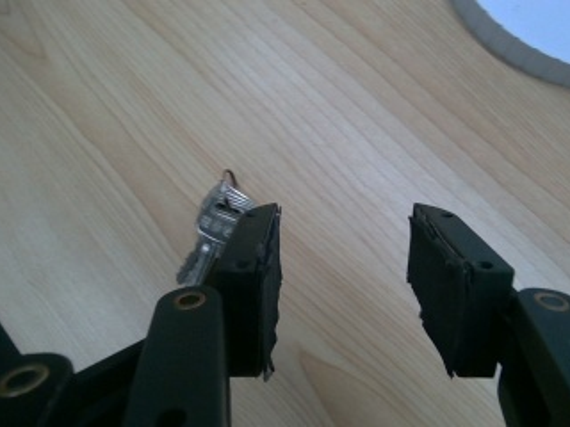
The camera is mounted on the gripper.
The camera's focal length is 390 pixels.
Operator: How far from the camera would you say the spot at pixel <346, 312> is, in millimetres?
Robot: The camera is 173 millimetres from the spot at pixel <346, 312>.
Operator: what depth is the keys located at <219, 225> at
(Unit: millimetres)
Robot: Looks like 189 millimetres.
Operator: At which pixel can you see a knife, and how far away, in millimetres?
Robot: I don't see the knife anywhere in the frame.
